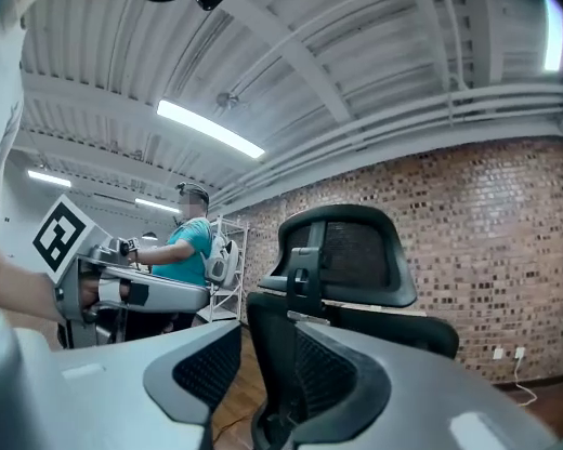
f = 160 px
Tell which is farther away: the point at 292,141 or the chair located at 352,246. -> The point at 292,141.
From where the camera is, is the point at 350,161 the more distant one compared to the point at 248,188? -> No.
Please tell me whether the point at 378,129 or the point at 279,134 is farther from the camera. -> The point at 279,134.
Is the distance from the camera to the point at 352,233 greater than the distance to the point at 352,195? -> No.
How far is the point at 292,141 from the chair located at 352,246? -> 7.8 ft.
Please give distance of the point at 279,134 from the point at 350,161. -> 3.4 ft.
